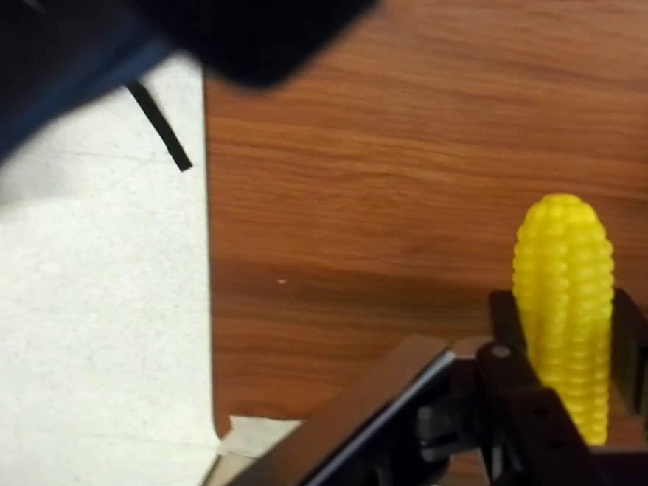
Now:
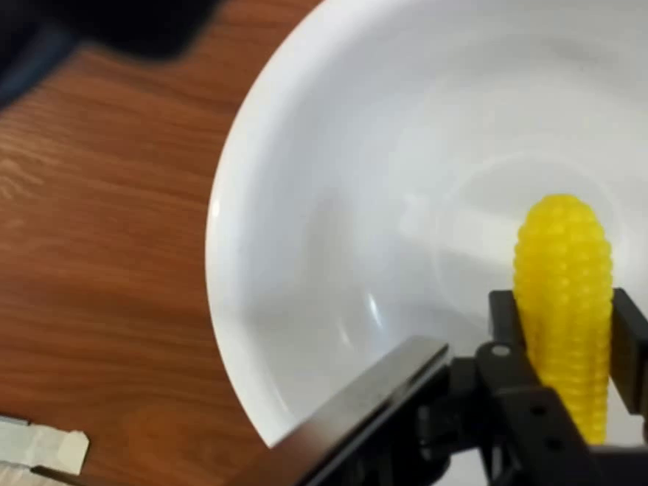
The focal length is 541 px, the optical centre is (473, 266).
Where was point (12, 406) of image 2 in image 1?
hidden
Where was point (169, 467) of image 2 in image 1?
hidden
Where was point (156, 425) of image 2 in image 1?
hidden
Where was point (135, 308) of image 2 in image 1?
hidden
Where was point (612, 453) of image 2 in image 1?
on the gripper
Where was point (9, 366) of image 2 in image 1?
hidden
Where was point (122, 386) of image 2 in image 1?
hidden
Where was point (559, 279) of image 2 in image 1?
moved
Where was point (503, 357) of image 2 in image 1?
on the gripper
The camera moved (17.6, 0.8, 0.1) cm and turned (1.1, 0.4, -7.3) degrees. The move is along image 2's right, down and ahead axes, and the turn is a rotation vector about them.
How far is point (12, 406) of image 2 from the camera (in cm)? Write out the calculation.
Match in image 1: hidden, so can't triangulate
Estimated depth ≈ 27.1 cm
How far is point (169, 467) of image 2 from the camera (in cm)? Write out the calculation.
Match in image 1: hidden, so can't triangulate
Estimated depth ≈ 27.5 cm
